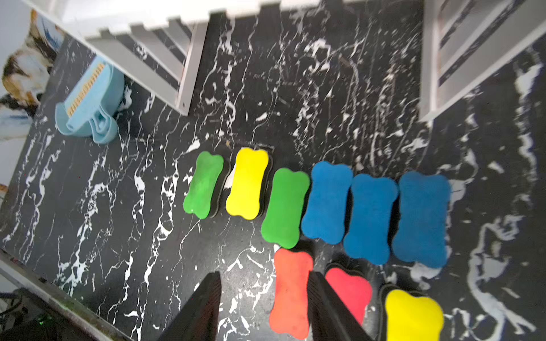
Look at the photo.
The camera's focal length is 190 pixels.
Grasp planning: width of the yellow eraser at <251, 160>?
3.3 cm

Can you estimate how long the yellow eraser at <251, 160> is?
6.9 cm

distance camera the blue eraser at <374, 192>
17.4 cm

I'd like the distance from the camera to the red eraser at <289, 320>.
17.6 cm

